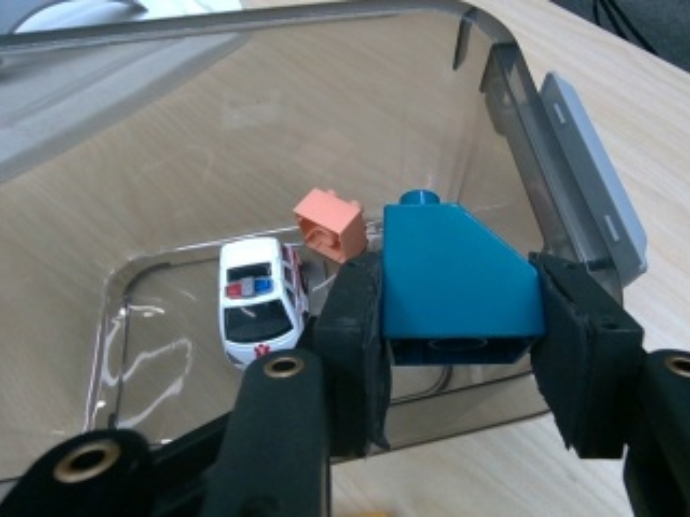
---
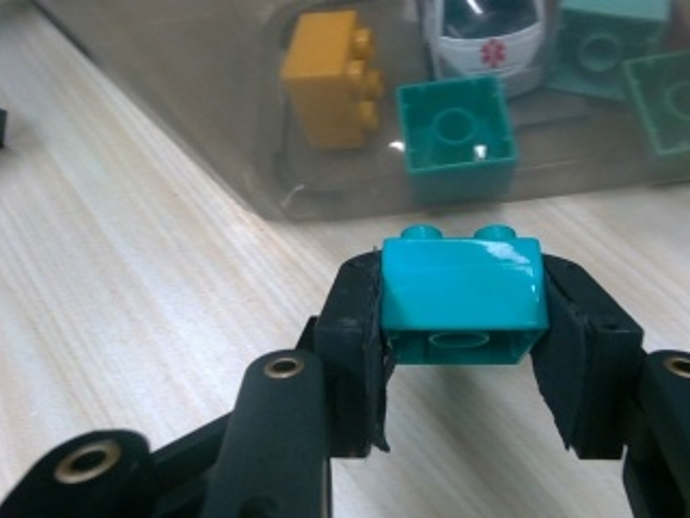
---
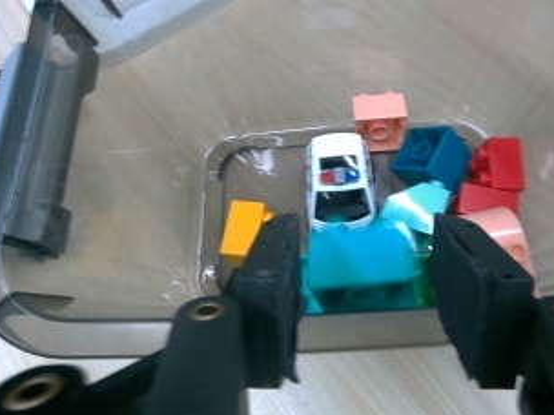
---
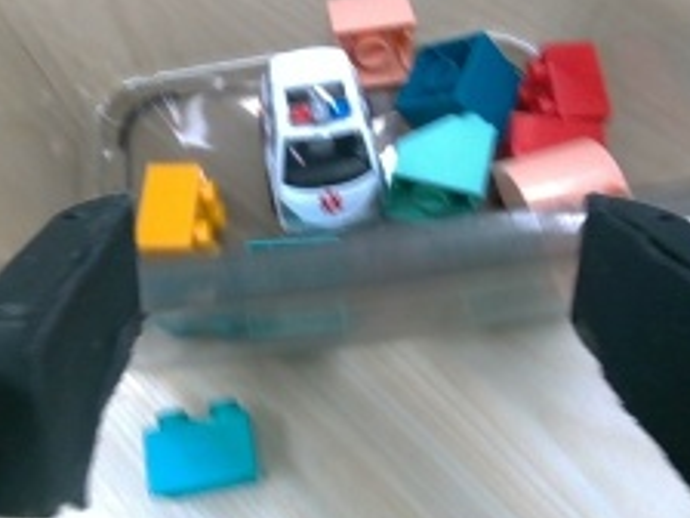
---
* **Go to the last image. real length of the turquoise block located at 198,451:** 0.032 metres
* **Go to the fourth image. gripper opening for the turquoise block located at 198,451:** 0.020 metres
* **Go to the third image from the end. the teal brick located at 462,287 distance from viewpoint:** 0.085 metres
